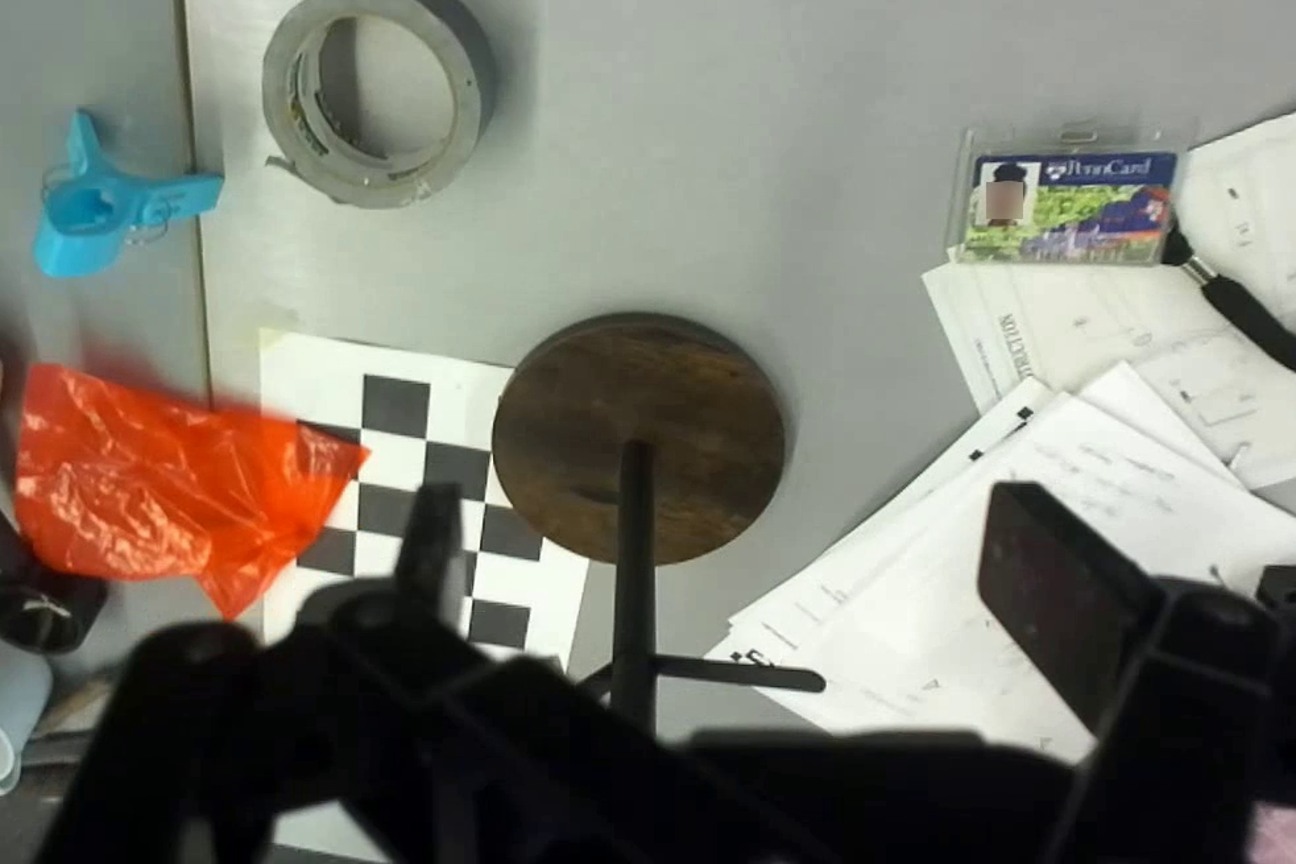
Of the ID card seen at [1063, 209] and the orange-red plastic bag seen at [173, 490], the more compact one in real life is the ID card.
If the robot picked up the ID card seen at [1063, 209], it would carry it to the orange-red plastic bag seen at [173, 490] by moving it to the left in the frame.
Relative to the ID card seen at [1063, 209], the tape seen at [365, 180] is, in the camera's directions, 335 millimeters left, 13 millimeters up and 3 millimeters back.
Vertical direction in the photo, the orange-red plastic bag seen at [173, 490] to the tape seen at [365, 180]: up.
